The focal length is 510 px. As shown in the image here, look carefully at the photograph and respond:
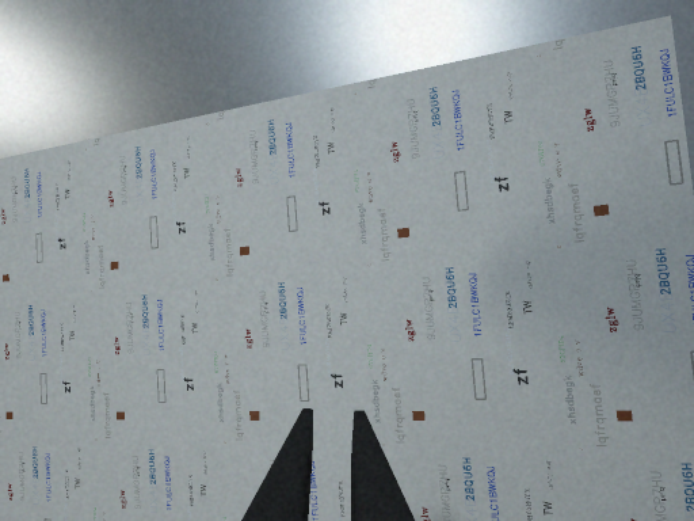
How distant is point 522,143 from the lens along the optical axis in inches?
6.30

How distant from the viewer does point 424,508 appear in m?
0.164

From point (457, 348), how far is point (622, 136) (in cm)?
8.0

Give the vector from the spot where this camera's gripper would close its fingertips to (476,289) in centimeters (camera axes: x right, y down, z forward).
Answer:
(4.4, -3.0, 4.6)

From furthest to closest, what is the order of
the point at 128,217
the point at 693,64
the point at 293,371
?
the point at 128,217
the point at 293,371
the point at 693,64

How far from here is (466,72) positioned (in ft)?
0.547

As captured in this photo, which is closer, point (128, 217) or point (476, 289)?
point (476, 289)

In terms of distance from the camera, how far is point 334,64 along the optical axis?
18.2cm

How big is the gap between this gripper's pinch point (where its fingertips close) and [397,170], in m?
0.091

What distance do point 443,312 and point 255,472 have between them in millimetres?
89

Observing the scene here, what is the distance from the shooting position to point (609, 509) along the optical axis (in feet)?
0.485

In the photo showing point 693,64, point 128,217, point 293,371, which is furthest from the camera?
point 128,217

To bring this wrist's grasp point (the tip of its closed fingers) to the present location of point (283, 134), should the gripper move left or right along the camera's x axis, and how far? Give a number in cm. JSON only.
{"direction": "left", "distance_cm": 2.0}

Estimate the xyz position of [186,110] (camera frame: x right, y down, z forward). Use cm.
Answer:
(-6.3, -5.9, 20.1)

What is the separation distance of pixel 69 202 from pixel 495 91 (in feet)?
0.578

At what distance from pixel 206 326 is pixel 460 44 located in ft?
0.439

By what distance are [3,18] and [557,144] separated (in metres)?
0.248

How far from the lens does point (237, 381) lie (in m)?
0.188

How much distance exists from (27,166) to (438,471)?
0.694 feet

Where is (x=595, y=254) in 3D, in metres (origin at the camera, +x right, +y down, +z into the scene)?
(0.074, -0.002, 0.152)

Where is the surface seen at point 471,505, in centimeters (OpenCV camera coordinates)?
(3.9, 7.6, 16.0)

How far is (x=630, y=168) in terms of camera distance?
0.150 metres

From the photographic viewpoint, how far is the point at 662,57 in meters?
0.149

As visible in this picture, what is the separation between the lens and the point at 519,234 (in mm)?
159

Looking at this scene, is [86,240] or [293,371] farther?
[86,240]

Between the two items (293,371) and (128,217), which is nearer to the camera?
(293,371)
